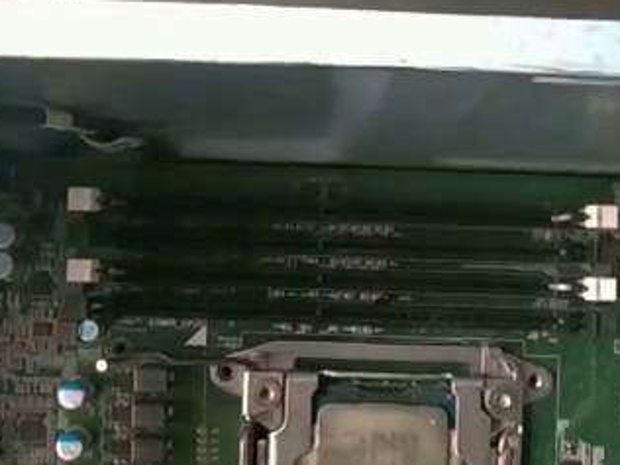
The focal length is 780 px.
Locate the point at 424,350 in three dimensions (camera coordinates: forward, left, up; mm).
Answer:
(234, -34, -35)

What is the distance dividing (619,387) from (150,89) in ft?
0.54

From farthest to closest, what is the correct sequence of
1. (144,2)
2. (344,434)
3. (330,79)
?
(344,434)
(330,79)
(144,2)

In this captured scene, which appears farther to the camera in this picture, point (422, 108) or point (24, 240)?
point (24, 240)

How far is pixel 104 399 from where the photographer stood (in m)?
0.23

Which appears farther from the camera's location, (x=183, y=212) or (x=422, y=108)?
(x=183, y=212)

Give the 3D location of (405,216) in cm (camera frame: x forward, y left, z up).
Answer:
(23.6, -2.9, 0.5)

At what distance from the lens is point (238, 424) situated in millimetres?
233

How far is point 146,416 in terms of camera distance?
22.6 centimetres

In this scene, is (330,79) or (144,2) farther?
(330,79)

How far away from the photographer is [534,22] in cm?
8.9

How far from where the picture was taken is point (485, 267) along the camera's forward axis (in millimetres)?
236

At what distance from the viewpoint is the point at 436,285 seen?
23.5cm

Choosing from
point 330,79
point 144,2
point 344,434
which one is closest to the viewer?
point 144,2

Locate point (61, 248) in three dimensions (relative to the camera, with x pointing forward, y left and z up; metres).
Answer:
(0.235, 0.075, -0.005)

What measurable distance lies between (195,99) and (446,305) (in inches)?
4.09

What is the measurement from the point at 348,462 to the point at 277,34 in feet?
0.54

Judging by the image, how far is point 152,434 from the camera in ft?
0.75

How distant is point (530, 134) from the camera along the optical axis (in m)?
0.19

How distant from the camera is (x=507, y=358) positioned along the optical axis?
23.2 cm

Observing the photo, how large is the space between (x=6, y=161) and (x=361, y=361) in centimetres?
12.4

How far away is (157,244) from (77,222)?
25 mm

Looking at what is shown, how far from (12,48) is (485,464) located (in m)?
0.19
